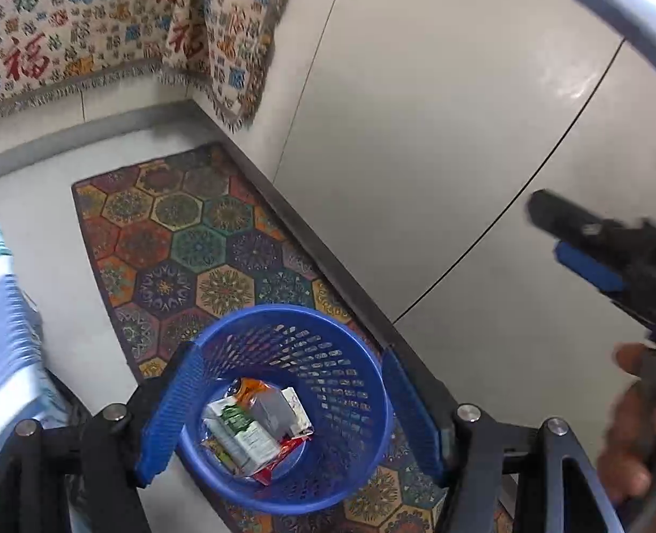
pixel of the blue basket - [351, 354]
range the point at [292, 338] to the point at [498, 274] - 306 millimetres
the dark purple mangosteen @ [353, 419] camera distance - not found
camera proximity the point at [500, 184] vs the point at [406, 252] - the point at [500, 184]
